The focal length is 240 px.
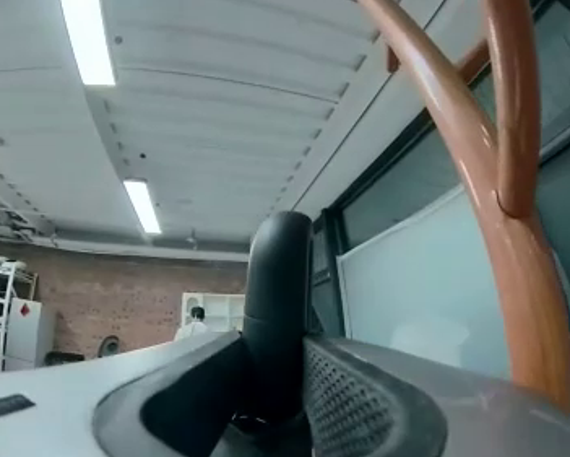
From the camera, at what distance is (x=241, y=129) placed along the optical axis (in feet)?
6.50

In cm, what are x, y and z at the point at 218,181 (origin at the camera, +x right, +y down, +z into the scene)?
(-75.5, -53.2, 267.8)

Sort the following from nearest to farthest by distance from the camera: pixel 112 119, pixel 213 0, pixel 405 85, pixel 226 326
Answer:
1. pixel 213 0
2. pixel 405 85
3. pixel 112 119
4. pixel 226 326

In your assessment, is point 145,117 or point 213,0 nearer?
point 213,0

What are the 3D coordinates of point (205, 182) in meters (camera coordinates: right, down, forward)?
(-0.915, -0.520, 2.695)

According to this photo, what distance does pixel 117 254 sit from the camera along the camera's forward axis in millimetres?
3733

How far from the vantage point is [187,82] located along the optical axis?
58.53 inches

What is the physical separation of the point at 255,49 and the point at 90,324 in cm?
445.4

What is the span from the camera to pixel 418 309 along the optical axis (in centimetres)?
155.3

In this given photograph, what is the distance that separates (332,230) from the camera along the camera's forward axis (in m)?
2.72

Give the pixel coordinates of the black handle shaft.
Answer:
(276, 280)

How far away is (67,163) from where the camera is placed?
2.07 metres

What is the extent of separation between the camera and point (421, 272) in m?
1.56

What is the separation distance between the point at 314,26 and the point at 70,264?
15.970 feet

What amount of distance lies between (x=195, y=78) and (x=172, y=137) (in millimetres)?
669

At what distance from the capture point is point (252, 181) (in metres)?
2.73

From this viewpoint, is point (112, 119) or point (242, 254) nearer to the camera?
point (112, 119)

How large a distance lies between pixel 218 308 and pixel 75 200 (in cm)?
272.8
